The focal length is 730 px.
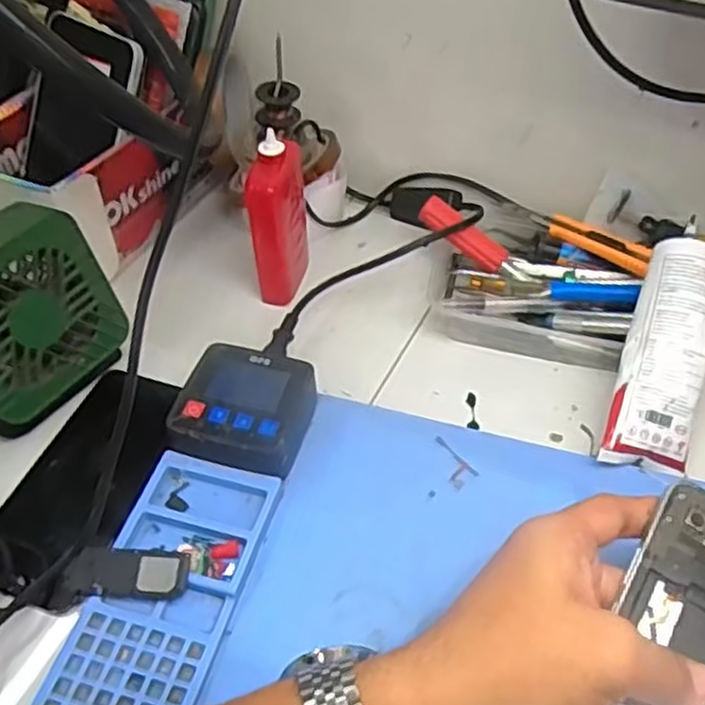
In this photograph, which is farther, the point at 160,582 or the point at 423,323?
the point at 423,323

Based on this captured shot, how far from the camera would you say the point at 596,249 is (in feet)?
1.644

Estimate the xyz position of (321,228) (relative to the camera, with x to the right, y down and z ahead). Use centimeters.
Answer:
(-2.4, -9.6, 56.8)

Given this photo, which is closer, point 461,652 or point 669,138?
point 461,652

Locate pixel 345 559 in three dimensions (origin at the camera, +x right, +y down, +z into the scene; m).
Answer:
(-0.003, 0.107, 0.377)

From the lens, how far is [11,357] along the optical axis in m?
0.405

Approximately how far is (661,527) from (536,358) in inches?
7.24

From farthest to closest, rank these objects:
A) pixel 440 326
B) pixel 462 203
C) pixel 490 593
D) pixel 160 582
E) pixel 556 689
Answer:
pixel 462 203
pixel 440 326
pixel 160 582
pixel 490 593
pixel 556 689

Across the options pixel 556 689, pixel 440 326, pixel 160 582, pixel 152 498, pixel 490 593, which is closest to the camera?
pixel 556 689

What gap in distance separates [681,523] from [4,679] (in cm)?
32.4

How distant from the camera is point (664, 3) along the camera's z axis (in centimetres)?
31.6

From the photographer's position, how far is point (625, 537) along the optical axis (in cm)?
32.1

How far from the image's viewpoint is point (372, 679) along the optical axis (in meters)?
0.263

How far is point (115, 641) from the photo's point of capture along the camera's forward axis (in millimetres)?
344

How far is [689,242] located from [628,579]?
0.226 metres

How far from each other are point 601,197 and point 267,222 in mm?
229

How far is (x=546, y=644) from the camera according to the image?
9.99 inches

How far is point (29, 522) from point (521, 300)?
334 mm

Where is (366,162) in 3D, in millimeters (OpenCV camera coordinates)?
(11, -152, 589)

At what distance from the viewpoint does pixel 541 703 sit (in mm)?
245

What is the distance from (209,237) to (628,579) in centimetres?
39.9

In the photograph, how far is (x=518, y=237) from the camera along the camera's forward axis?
540 mm
